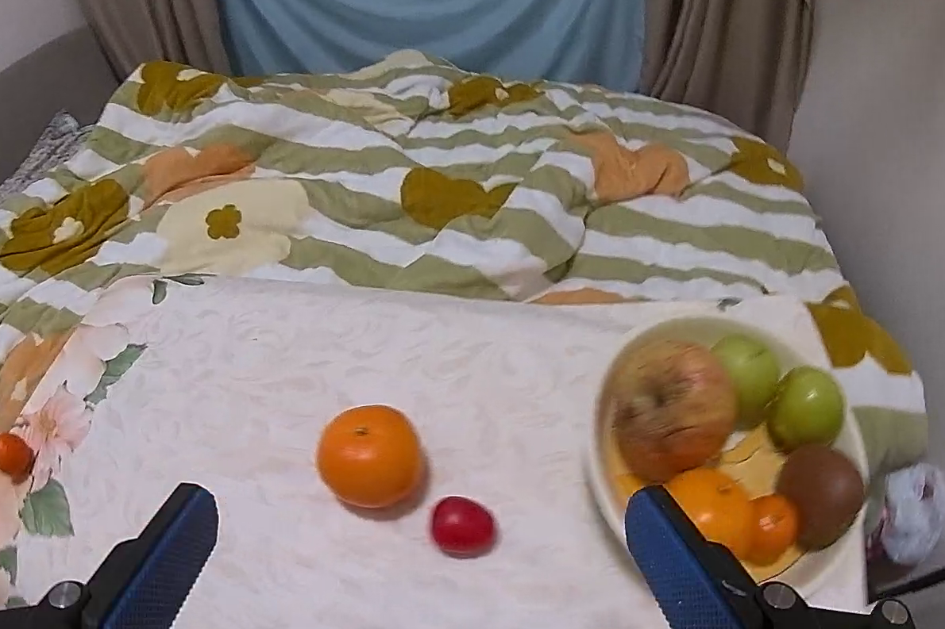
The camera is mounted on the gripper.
1. To slide the reddish apple toward the red cherry tomato at <461, 526>, which way should I push it, left or right, from the camera's view?
Left.
2. If you packed items into a bag while scanning the picture left to right, would the kiwi go in after the reddish apple?
Yes.
3. If my eyes are on the kiwi and I'm where the camera is, should I glance right or left to spot the large orange at <370, 456>?
Left.
